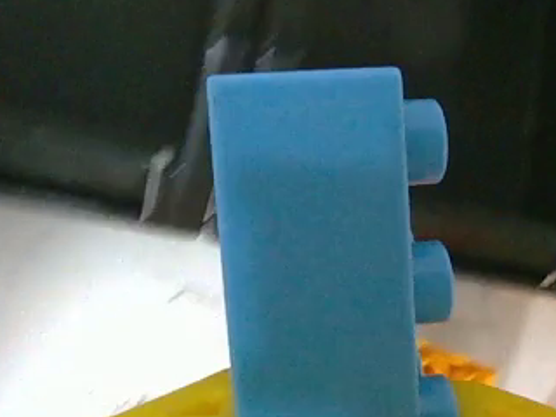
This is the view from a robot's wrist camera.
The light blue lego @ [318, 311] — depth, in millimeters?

68 mm

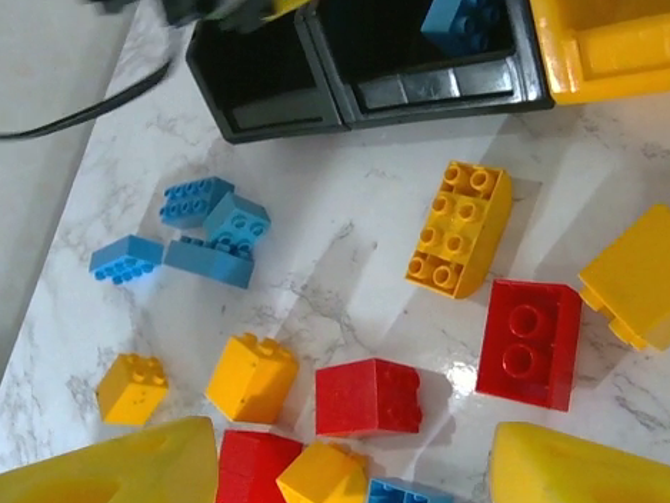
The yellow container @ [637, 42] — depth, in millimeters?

202 mm

